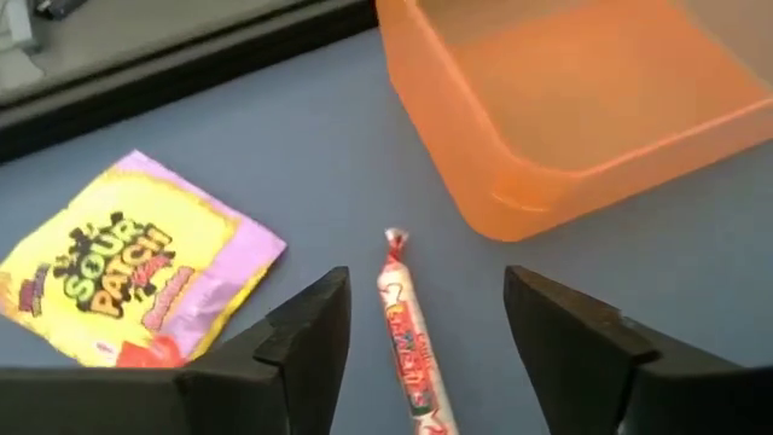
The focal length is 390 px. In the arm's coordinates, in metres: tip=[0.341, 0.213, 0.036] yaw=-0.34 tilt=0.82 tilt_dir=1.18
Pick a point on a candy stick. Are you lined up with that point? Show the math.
Candy stick: pixel (410, 332)
Going straight down, the gripper lands at: (415, 313)
Gap right in the image ≈ -0.002 m
Gap up in the image ≈ -0.006 m
Image right, in the arm's axes = (cos(yaw), sin(yaw)) = (cos(-0.34), sin(-0.34)) = (0.943, -0.333)
Image up, in the arm's axes = (-sin(yaw), cos(yaw)) = (0.333, 0.943)
Move = gap right × image right + gap up × image up = -0.002 × (0.943, -0.333) + (-0.006) × (0.333, 0.943) = (-0.004, -0.005) m
Goal = tip + move = (0.341, 0.213) + (-0.004, -0.005) = (0.337, 0.208) m
Length of the move = √((-0.004)² + (-0.005)²) = 0.006 m
Lined up (within 0.02 m)? 0.006 < 0.02, so yes
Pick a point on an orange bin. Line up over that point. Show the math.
Orange bin: pixel (580, 110)
Going straight down, the gripper lands at: (415, 313)
Gap right in the image ≈ 0.079 m
Gap up in the image ≈ 0.094 m
Image right, in the arm's axes = (cos(yaw), sin(yaw)) = (cos(-0.34), sin(-0.34)) = (0.943, -0.333)
Image up, in the arm's axes = (-sin(yaw), cos(yaw)) = (0.333, 0.943)
Move = gap right × image right + gap up × image up = 0.079 × (0.943, -0.333) + 0.094 × (0.333, 0.943) = (0.106, 0.062) m
Goal = tip + move = (0.341, 0.213) + (0.106, 0.062) = (0.447, 0.275) m
Length of the move = √(0.106² + 0.062²) = 0.123 m
Already lined up (within 0.02 m)? 0.123 ≥ 0.02, so no
